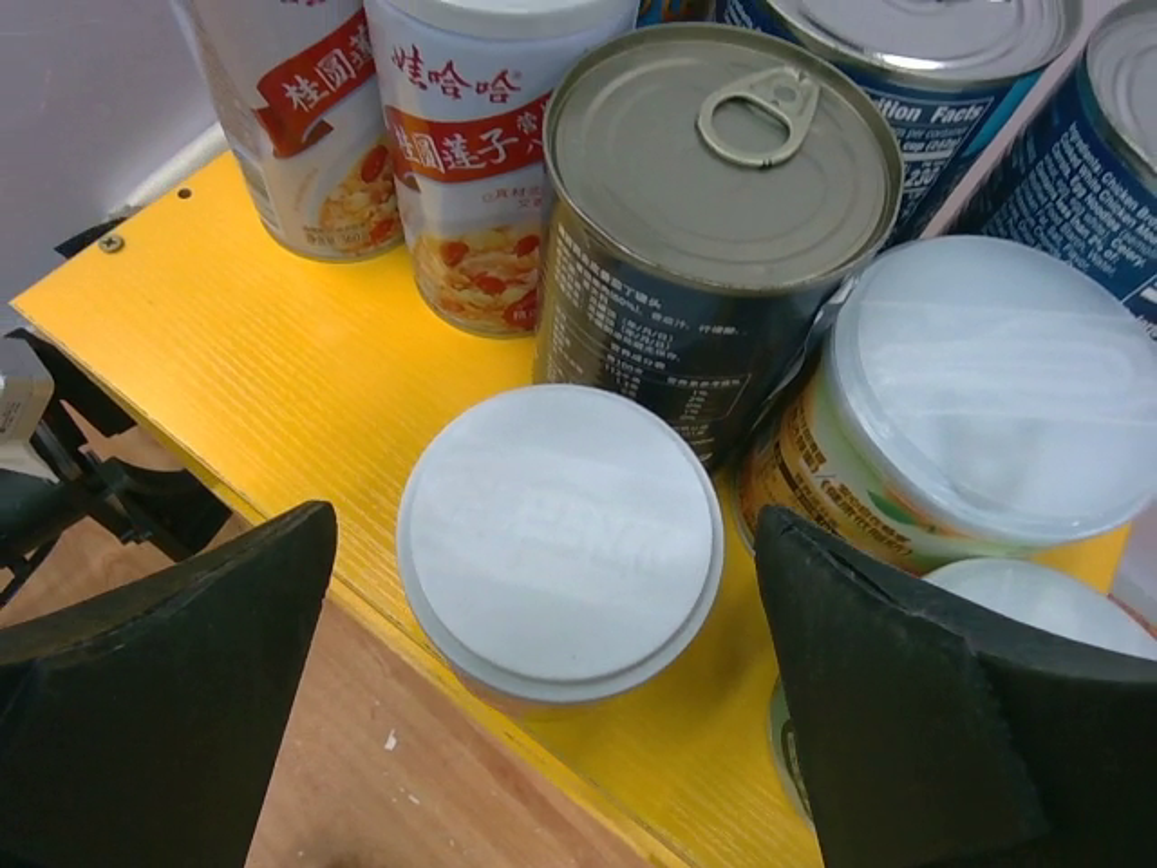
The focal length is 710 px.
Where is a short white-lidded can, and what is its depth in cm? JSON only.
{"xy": [561, 523], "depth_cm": 12.9}
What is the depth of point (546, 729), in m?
0.19
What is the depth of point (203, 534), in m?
0.45
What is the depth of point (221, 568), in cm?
10.5
